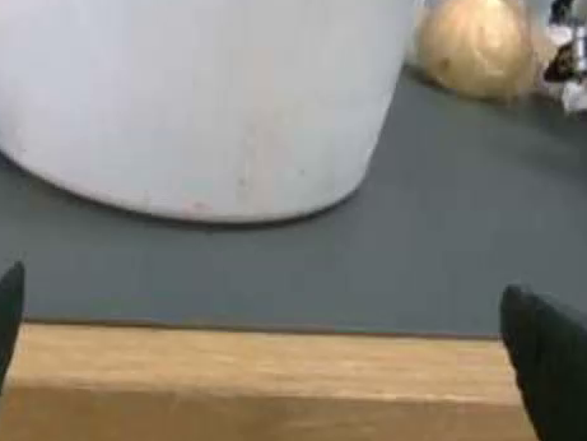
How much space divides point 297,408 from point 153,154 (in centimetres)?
8.3

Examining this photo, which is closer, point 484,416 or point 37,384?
point 37,384

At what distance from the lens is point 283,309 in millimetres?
199

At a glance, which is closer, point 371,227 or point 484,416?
point 484,416

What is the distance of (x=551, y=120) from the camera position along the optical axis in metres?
0.451

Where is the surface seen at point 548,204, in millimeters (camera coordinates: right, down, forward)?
(122, -5, 322)

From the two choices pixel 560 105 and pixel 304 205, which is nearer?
pixel 304 205

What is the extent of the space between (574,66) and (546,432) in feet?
1.340

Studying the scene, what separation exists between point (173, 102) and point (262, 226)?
5.4cm

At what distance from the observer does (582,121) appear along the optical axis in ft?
1.528

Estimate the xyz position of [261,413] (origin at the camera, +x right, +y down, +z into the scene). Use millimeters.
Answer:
(-9, 41, 172)

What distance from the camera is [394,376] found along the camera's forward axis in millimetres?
188

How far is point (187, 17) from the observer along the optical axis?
0.629ft

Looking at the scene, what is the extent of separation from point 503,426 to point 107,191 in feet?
0.467

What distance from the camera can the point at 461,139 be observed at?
382 mm

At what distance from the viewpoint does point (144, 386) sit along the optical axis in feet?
0.533

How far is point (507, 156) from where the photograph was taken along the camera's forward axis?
37.1 cm

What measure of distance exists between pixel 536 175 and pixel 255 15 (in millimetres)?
214

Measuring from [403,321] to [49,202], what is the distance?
0.128m

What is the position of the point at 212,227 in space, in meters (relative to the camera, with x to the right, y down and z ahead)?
(-0.031, 0.002, 0.230)

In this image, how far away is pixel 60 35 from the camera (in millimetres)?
198

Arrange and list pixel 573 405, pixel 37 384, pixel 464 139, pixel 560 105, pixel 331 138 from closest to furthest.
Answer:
1. pixel 573 405
2. pixel 37 384
3. pixel 331 138
4. pixel 464 139
5. pixel 560 105

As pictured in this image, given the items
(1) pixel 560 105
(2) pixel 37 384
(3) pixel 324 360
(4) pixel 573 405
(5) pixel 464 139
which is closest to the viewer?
(4) pixel 573 405
